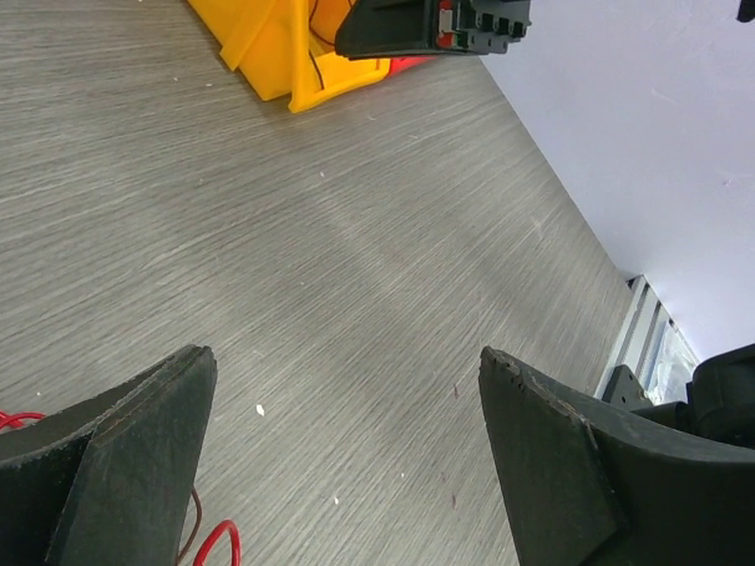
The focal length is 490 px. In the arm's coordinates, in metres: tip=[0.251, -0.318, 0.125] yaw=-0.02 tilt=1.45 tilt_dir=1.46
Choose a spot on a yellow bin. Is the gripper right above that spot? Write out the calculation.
Yellow bin: pixel (277, 40)
Going straight down, the gripper lands at: (212, 440)
Offset right in the picture ≈ -0.017 m, after correcting for the viewing angle (in raw pixels, the point is right of the landing spot)
Offset up in the picture ≈ 0.223 m
Picture right, in the arm's axes = (cos(yaw), sin(yaw)) = (cos(-0.02), sin(-0.02)) = (1.000, -0.020)
Picture up, in the arm's axes = (-sin(yaw), cos(yaw)) = (0.020, 1.000)
Move = offset right × picture right + offset up × picture up = -0.017 × (1.000, -0.020) + 0.223 × (0.020, 1.000) = (-0.013, 0.223) m
New position = tip + move = (0.251, -0.318) + (-0.013, 0.223) = (0.238, -0.095) m
Distance to move = √((-0.013)² + 0.223²) = 0.223 m
Lined up (within 0.02 m)? 0.223 ≥ 0.02, so no
